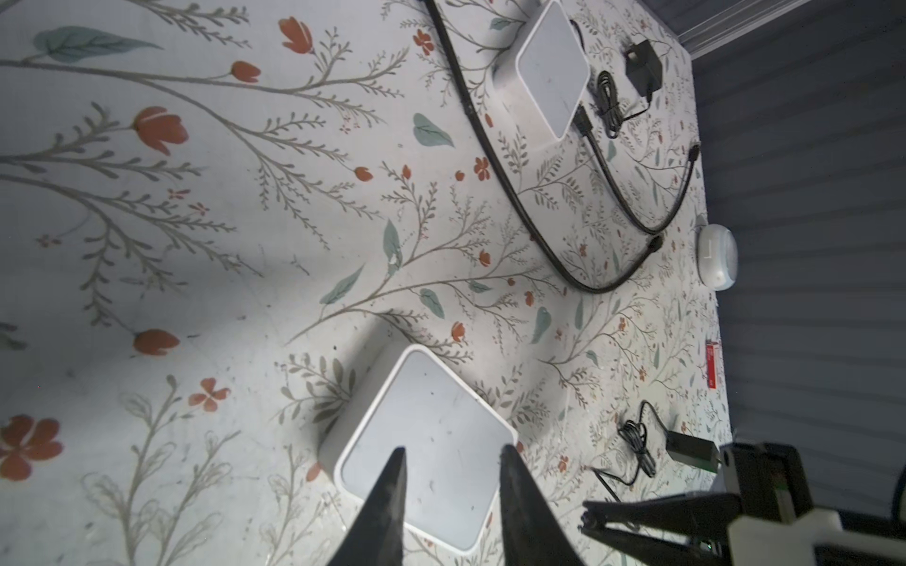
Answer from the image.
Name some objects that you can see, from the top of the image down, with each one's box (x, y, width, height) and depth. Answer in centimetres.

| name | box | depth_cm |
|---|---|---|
| white square box | [492, 0, 98, 148] | 24.3 |
| black power adapter | [625, 40, 38, 63] | 39.0 |
| black cable | [592, 70, 61, 69] | 33.4 |
| black cable | [573, 104, 127, 131] | 29.6 |
| white square box | [319, 344, 198, 211] | 17.4 |
| black cable | [589, 400, 80, 102] | 35.4 |

